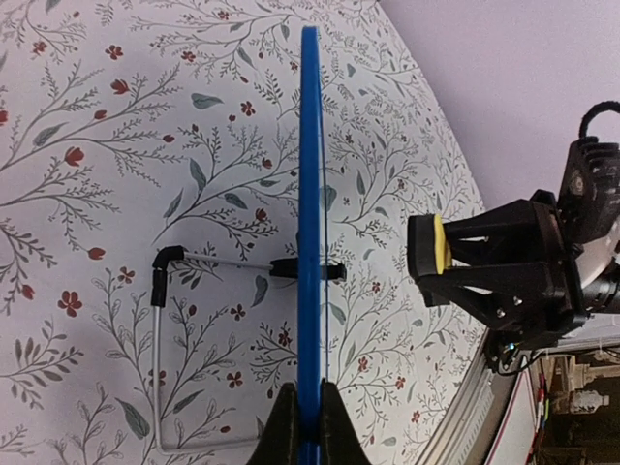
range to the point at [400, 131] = 49 cm
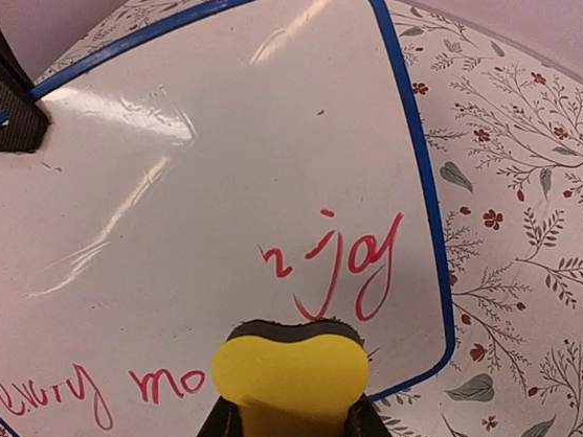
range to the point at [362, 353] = 8 cm
